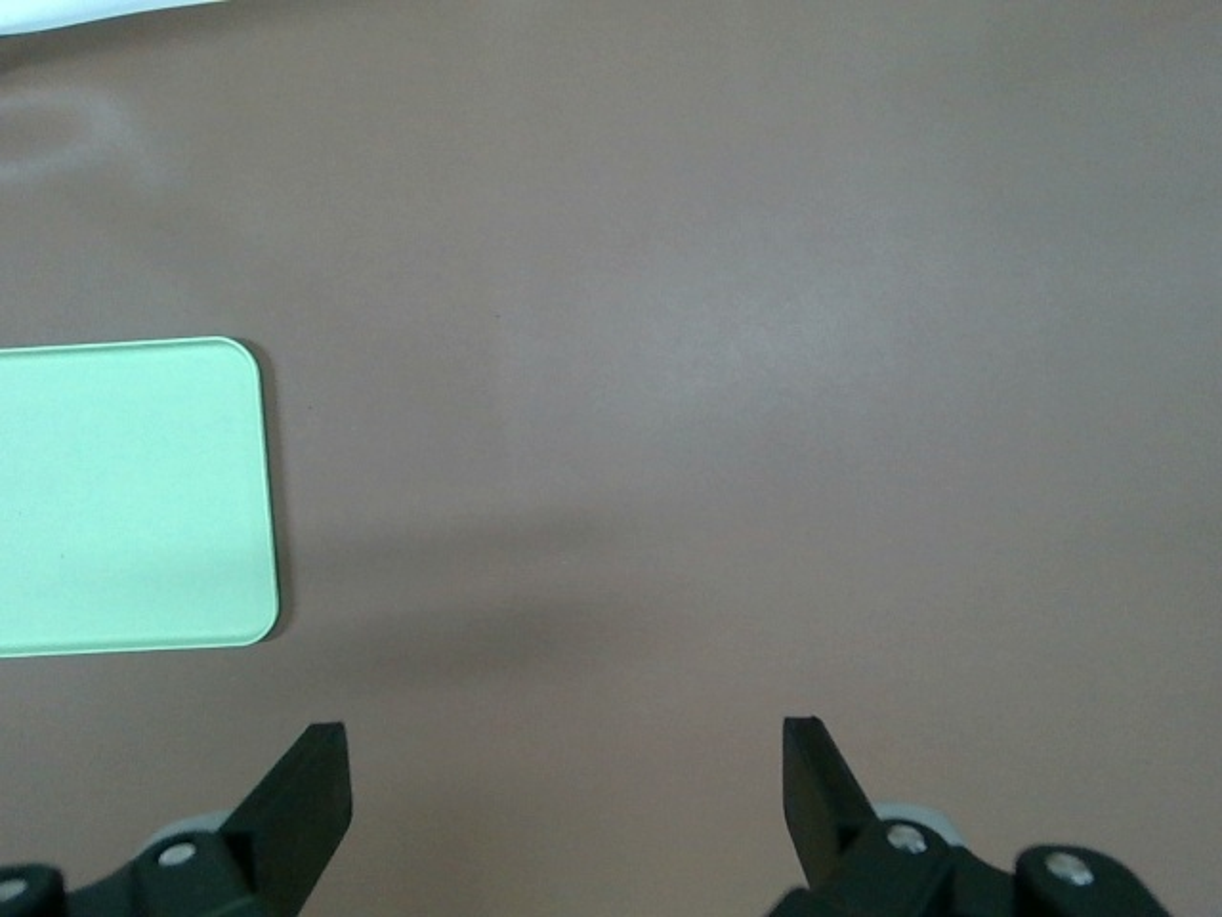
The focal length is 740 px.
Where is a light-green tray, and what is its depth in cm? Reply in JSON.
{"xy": [138, 545], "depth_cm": 63.8}
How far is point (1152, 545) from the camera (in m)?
0.624
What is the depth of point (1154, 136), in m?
0.600
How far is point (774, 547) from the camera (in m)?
0.632
